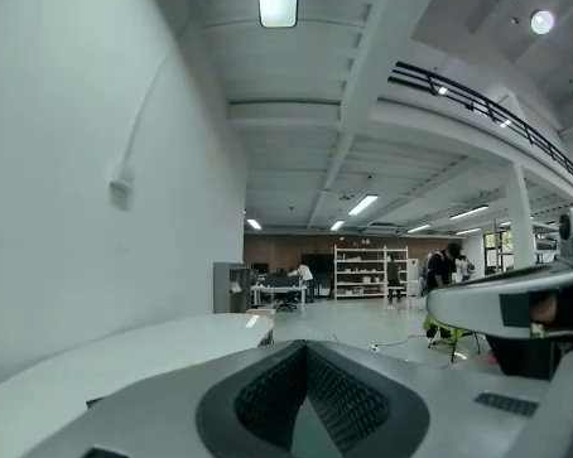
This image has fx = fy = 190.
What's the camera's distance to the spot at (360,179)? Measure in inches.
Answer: 132.0 inches.
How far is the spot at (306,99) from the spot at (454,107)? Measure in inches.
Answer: 64.4 inches.
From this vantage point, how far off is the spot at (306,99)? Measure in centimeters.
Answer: 166.8 centimeters.
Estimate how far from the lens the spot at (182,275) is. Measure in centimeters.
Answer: 104.9 centimeters.
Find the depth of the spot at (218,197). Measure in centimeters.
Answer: 165.6 centimeters.
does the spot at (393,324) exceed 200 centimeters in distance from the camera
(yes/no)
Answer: Yes.
